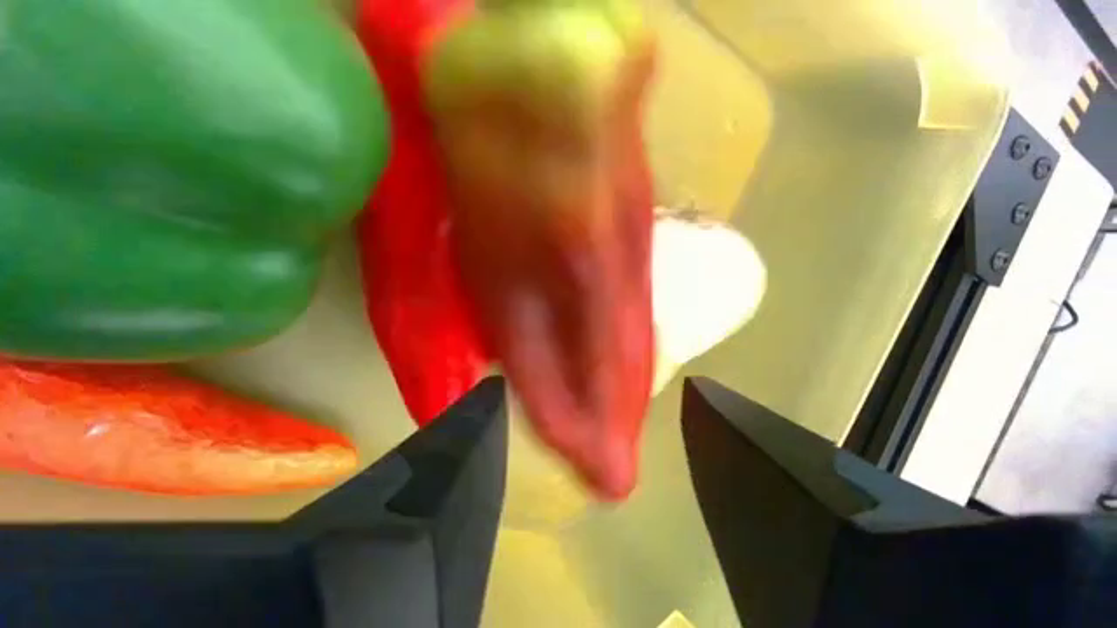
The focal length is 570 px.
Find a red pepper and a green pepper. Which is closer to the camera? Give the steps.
Red pepper: pixel (117, 426), depth ≈ 11.3 cm
Green pepper: pixel (196, 119), depth ≈ 7.1 cm
Comparison: 7.1 < 11.3
Answer: green pepper
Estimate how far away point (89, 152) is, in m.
0.069
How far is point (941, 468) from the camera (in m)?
0.276
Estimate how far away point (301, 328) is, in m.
0.149
